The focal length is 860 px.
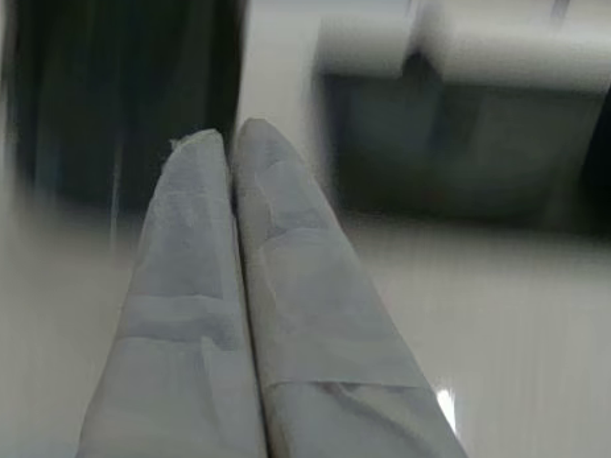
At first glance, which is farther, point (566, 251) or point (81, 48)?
point (566, 251)

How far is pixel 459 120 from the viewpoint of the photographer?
1.993 feet

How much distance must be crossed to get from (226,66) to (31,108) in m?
0.109

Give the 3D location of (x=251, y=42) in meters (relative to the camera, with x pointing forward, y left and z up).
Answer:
(0.719, 0.046, 0.155)

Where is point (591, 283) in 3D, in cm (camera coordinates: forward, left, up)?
(51.9, -15.7, -3.0)

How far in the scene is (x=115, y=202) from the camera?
18.64 inches

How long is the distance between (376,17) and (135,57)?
1.330 ft

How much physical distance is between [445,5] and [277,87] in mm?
239

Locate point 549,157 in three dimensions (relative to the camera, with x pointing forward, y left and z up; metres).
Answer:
(0.590, -0.154, 0.046)

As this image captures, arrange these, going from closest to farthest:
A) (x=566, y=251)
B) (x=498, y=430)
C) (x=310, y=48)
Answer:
1. (x=498, y=430)
2. (x=566, y=251)
3. (x=310, y=48)

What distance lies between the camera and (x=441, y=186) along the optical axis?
557mm

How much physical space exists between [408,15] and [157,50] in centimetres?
42.1

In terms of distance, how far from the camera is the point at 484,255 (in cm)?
52.5

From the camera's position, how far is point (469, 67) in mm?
722

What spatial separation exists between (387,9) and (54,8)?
44.7cm

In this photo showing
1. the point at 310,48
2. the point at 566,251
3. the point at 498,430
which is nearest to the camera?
the point at 498,430

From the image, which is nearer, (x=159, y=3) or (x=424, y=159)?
(x=159, y=3)

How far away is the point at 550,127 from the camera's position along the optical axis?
0.622 metres

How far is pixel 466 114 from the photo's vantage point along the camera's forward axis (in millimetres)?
614

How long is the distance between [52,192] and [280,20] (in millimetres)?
354

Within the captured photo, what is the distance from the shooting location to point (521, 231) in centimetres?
54.0

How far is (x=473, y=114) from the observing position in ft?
2.019

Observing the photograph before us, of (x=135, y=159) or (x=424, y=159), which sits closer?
(x=135, y=159)
